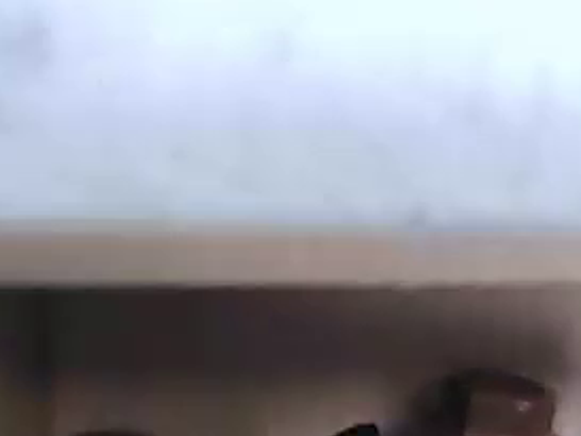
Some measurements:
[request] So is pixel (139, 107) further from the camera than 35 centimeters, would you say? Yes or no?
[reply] No
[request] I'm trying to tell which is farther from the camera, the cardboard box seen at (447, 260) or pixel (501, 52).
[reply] Pixel (501, 52)
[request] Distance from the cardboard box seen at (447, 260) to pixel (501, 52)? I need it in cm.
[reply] 6.4 centimeters
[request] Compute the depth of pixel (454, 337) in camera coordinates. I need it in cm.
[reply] 13.9 centimeters
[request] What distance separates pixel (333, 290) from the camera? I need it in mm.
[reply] 139 millimeters
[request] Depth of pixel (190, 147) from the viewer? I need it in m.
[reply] 0.141 meters
